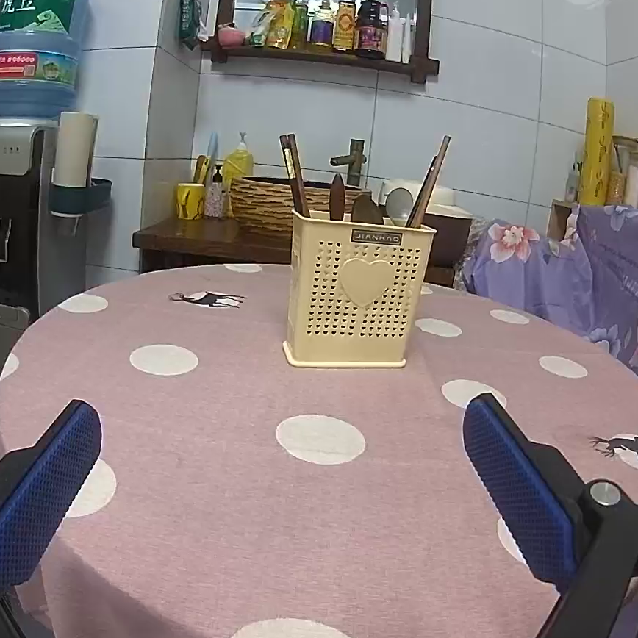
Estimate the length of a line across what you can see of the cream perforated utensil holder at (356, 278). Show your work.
True span: about 13.7 cm
Opposite edges: (290, 287), (419, 297)
Span in the image = sqrt((419 - 290)^2 + (297 - 287)^2) = 129 px
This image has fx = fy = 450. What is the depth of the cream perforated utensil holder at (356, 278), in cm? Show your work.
Distance from the camera = focal length * true span / span in the image = 450 * 13.7 / 129 = 47.8 cm
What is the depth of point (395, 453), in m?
0.324
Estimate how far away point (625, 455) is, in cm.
30.1
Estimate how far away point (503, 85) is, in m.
1.320
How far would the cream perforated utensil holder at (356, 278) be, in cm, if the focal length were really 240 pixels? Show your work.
Distance from the camera = focal length * true span / span in the image = 240 * 13.7 / 129 = 25.5 cm
